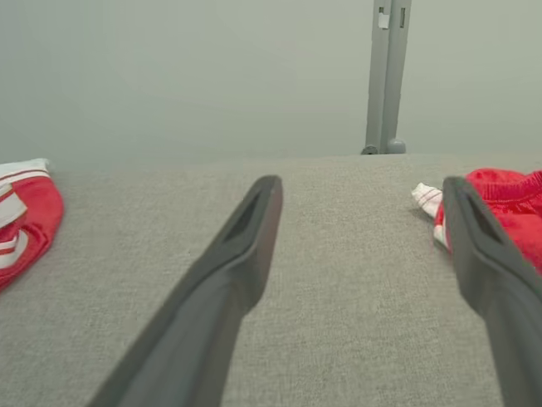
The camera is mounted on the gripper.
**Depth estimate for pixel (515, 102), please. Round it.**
about 76 centimeters

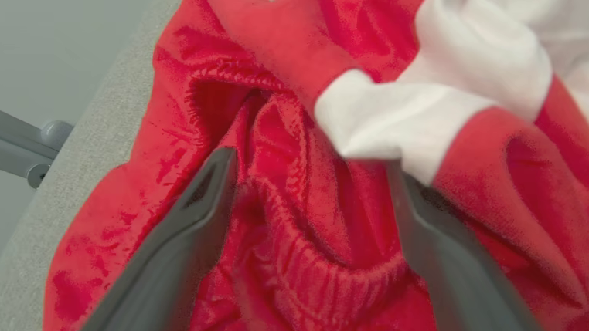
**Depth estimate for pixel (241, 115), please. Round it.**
about 14 centimeters

